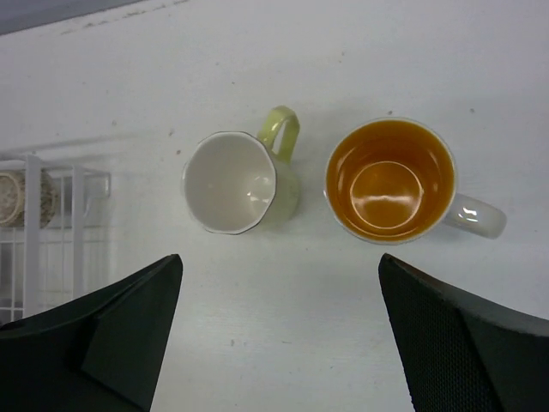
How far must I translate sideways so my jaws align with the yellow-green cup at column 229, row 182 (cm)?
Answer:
4.9 centimeters left, roughly.
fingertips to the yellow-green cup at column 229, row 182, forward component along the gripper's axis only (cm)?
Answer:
14.9 centimeters in the pointing direction.
